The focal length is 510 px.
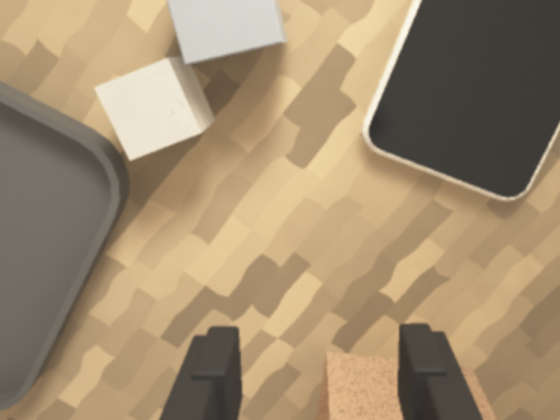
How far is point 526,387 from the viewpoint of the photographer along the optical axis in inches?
9.94

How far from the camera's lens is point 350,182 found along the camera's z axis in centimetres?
22.4

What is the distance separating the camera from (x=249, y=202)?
0.23m

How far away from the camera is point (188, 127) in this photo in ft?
0.62

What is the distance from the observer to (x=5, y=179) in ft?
0.75

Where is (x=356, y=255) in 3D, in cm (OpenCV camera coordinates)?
(3.6, 2.0, 23.5)

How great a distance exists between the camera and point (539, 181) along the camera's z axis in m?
0.22

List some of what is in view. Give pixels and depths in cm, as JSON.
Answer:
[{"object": "cube", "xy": [155, 106], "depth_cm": 18.8}, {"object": "block", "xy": [222, 0], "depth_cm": 16.9}]

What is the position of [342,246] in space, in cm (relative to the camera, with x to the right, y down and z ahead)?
(2.9, 1.6, 23.4)

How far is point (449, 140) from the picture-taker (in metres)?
0.21

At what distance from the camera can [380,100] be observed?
7.98 inches
